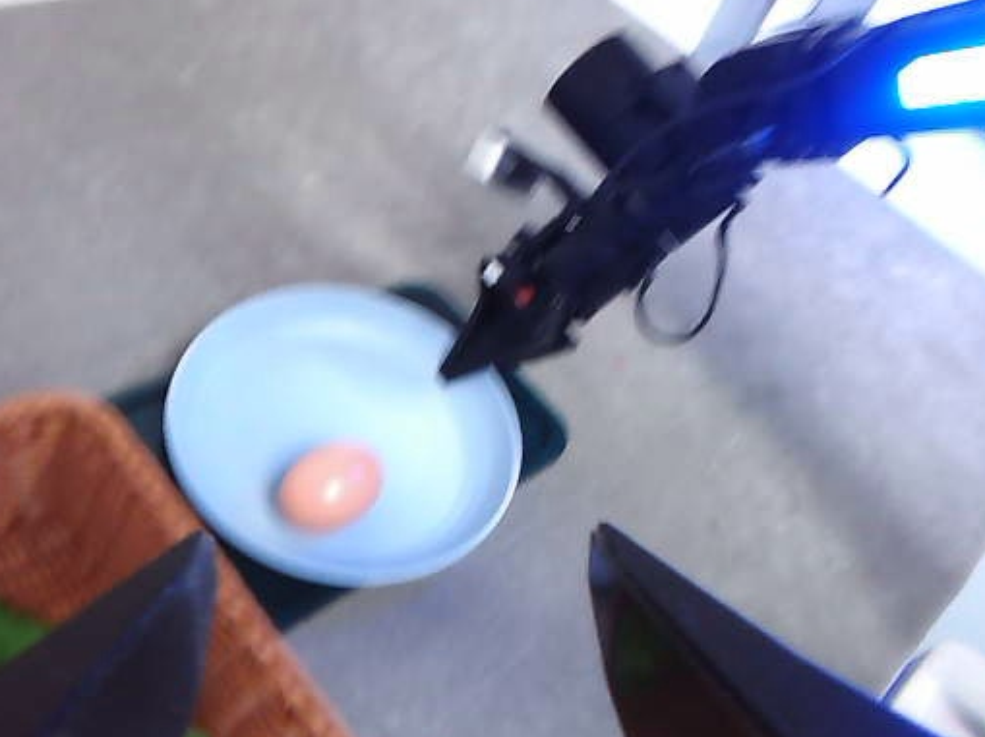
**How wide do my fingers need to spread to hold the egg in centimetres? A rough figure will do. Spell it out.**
Six centimetres.

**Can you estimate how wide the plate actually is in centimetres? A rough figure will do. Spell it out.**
Twenty-one centimetres.

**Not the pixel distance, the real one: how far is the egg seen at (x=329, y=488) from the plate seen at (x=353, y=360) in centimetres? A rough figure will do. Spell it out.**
Thirteen centimetres.

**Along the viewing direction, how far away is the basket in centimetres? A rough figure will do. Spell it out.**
Forty-four centimetres.

